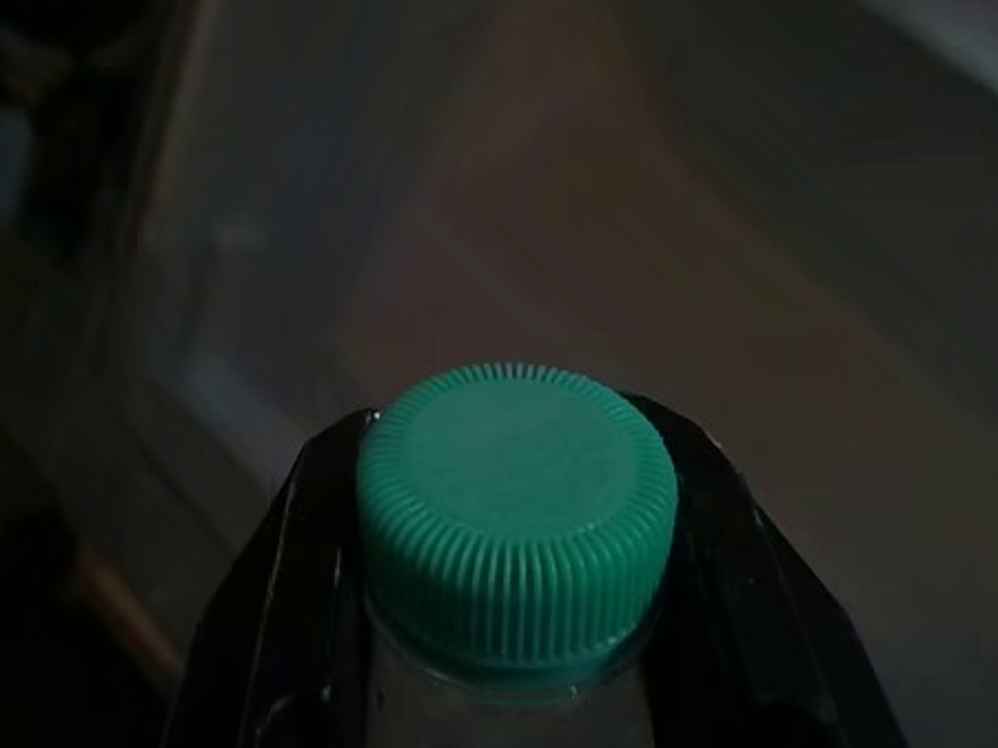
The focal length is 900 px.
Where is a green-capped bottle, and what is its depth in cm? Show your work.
Location: (517, 531)
Endpoints: (369, 595), (653, 595)
Apparent size = 653 - 369 = 284 px
True size ≈ 2.3 cm
Depth = focal length × true size / apparent size = 900 × 2.3 / 284 = 7.3 cm
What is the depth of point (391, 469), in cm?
7.5
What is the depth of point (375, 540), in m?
0.072
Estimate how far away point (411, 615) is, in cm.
7.1
